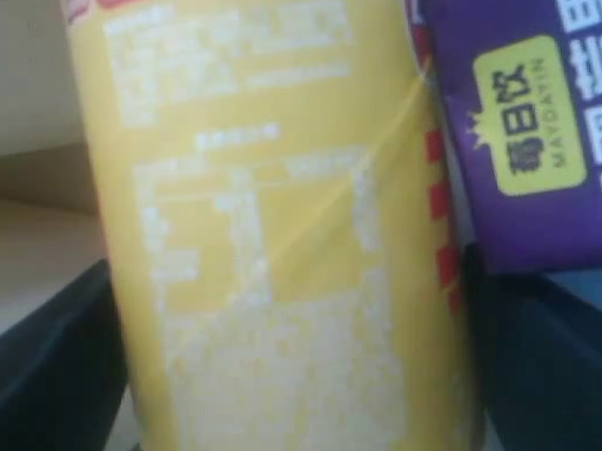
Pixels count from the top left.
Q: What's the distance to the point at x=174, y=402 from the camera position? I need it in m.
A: 0.07m.
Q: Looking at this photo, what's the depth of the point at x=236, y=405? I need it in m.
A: 0.07m.
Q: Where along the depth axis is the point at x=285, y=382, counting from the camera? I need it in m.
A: 0.09m.
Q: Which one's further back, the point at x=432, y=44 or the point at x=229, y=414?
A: The point at x=432, y=44.
